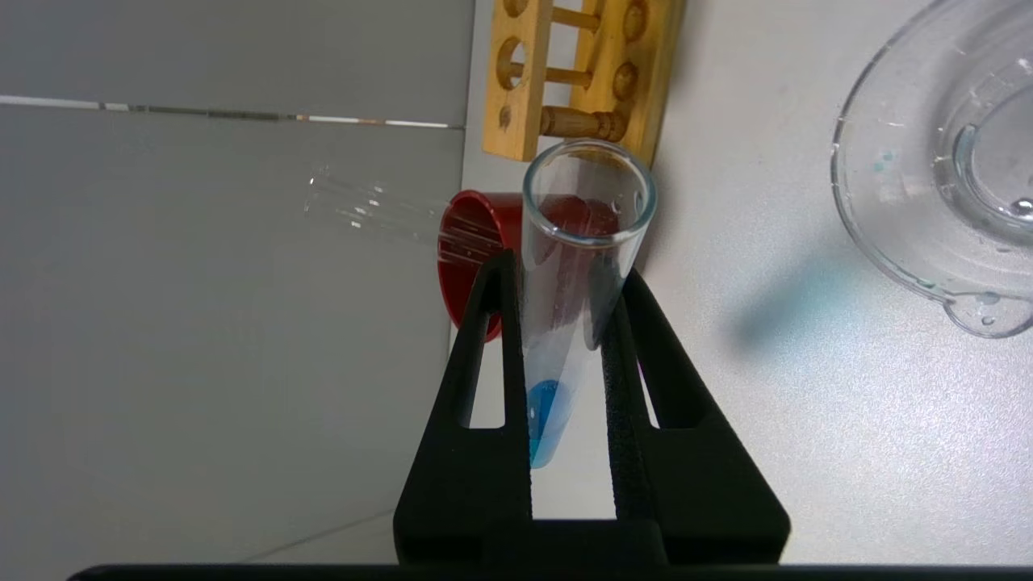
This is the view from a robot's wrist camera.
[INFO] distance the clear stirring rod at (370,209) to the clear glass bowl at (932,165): 37.1 cm
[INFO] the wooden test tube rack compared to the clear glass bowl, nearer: The clear glass bowl
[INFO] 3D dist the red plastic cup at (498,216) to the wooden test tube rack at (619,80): 10.4 cm
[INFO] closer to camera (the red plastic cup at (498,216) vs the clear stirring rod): The red plastic cup
